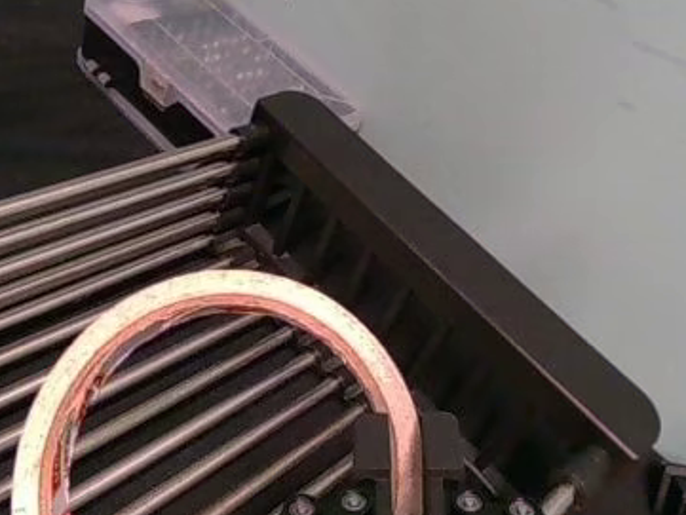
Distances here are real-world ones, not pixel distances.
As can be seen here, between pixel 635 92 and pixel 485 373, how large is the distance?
0.145 meters

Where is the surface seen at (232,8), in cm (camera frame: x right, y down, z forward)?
(-7.2, -16.3, 48.2)

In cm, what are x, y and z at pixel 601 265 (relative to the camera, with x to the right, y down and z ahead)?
(12.9, 0.4, 36.9)

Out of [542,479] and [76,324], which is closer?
[542,479]

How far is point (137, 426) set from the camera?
300 mm

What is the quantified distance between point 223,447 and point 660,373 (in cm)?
21.6

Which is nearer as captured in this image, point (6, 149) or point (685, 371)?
point (685, 371)

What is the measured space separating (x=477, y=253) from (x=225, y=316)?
11.9 centimetres

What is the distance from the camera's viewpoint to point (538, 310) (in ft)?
0.974

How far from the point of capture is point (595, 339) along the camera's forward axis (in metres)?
0.388

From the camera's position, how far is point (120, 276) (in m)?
0.343

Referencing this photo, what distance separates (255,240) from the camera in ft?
1.234

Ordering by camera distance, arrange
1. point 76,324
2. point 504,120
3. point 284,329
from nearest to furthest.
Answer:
point 76,324, point 284,329, point 504,120

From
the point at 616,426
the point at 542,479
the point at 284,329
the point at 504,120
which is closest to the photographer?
the point at 616,426

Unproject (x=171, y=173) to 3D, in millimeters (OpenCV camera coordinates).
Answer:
(-73, -36, 323)

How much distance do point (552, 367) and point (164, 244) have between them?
0.182 meters

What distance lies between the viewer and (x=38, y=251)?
0.298 metres

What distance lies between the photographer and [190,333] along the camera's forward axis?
33.6 cm

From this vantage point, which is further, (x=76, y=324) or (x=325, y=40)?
(x=325, y=40)

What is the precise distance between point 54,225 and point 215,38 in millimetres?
206

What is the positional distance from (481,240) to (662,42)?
0.482 feet

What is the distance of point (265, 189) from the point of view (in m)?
0.362

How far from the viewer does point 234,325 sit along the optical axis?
0.343 m
